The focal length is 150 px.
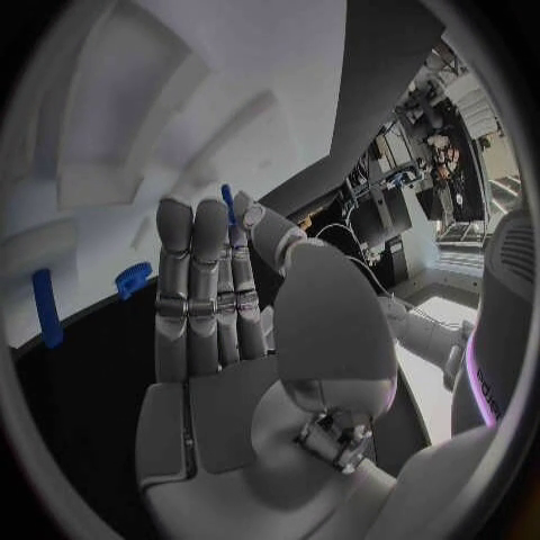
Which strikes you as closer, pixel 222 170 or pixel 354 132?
pixel 222 170

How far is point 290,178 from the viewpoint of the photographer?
230 mm

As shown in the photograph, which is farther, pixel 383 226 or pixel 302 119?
pixel 383 226

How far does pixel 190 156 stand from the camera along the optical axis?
0.08m

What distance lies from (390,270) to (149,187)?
3.44m

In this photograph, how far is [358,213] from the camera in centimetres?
106.7

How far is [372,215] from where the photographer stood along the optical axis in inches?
39.31

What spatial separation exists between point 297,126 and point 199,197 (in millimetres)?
100

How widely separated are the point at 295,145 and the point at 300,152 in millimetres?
24

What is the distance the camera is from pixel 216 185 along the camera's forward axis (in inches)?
4.94

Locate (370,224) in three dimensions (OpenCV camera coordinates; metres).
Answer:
(0.841, -0.286, 1.016)

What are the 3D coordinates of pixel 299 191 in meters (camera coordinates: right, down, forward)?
(0.086, -0.154, 0.351)

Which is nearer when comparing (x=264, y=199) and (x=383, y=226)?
(x=264, y=199)

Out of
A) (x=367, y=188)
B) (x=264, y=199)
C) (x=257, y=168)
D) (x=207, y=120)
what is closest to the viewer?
(x=207, y=120)

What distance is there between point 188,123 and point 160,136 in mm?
15

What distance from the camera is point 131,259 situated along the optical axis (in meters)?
0.14

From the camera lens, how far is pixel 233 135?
0.271 feet

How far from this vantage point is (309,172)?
24.8cm

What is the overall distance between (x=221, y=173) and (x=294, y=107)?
2.78 inches

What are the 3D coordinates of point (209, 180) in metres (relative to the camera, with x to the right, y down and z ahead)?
(-0.046, -0.059, 0.112)

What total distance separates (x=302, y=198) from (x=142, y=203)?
1.401 feet

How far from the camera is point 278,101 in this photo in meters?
0.07

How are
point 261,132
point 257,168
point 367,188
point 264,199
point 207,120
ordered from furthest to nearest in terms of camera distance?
point 367,188
point 264,199
point 257,168
point 261,132
point 207,120
